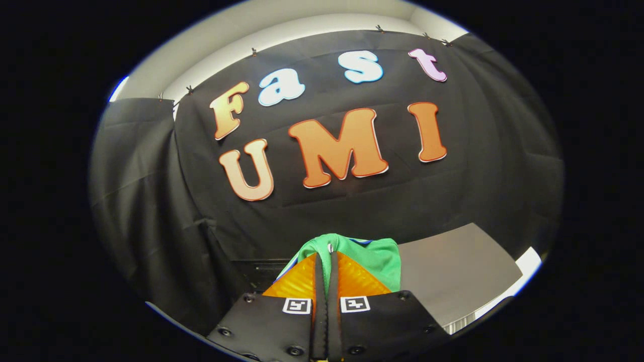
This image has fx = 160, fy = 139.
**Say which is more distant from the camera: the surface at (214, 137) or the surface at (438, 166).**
surface at (214, 137)

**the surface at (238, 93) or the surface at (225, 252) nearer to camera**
surface at (238, 93)

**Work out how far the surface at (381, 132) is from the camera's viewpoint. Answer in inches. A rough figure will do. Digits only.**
25

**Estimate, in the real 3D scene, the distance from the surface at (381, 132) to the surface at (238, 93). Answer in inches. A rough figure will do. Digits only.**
32

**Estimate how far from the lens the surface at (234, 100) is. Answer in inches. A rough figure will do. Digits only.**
27

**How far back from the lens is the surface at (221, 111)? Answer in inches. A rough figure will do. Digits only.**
28

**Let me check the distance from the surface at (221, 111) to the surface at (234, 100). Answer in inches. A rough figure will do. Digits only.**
5

